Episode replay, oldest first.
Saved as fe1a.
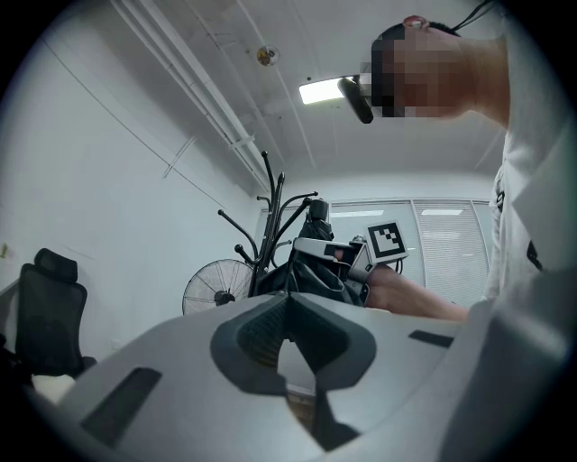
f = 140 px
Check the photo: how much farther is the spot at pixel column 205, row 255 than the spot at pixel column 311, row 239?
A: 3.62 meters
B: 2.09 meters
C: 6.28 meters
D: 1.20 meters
D: 1.20 meters
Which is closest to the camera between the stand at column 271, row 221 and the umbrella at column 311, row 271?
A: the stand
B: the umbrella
B: the umbrella
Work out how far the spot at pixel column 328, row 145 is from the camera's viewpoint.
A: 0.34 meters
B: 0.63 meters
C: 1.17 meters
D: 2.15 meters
D: 2.15 meters
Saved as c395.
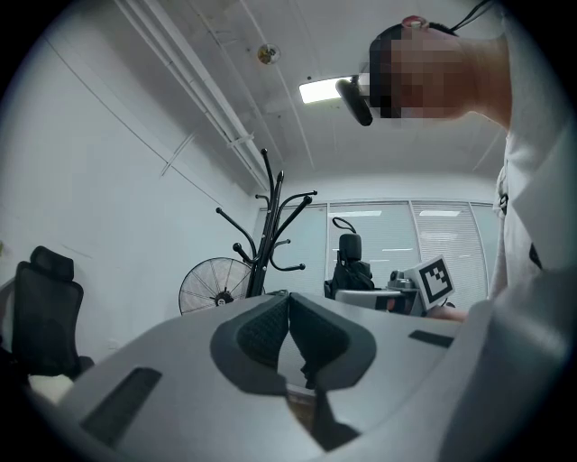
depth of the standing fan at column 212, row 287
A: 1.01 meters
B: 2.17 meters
A: 1.01 meters
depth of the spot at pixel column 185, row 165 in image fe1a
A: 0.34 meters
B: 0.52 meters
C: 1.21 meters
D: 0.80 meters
C: 1.21 meters
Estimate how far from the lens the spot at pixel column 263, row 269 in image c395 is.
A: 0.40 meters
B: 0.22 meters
A: 0.40 meters
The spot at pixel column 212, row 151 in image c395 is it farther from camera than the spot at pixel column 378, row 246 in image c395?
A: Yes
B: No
A: Yes
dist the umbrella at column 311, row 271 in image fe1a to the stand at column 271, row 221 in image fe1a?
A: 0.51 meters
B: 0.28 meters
B: 0.28 meters
